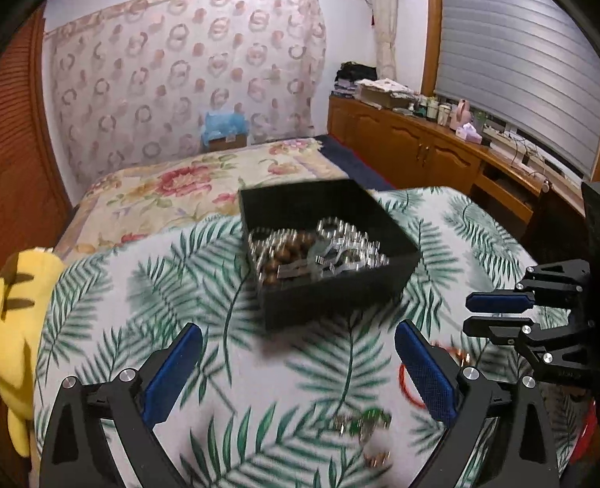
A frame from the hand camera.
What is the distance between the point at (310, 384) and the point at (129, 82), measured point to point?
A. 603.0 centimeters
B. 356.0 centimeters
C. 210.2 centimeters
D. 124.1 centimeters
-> C. 210.2 centimeters
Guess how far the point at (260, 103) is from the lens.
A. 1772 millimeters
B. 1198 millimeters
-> A. 1772 millimeters
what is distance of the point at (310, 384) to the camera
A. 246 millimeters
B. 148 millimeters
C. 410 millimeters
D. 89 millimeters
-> B. 148 millimeters
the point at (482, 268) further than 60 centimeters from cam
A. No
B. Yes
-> A. No
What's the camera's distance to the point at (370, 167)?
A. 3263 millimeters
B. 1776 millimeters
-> B. 1776 millimeters
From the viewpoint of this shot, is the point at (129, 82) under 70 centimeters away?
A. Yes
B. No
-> B. No
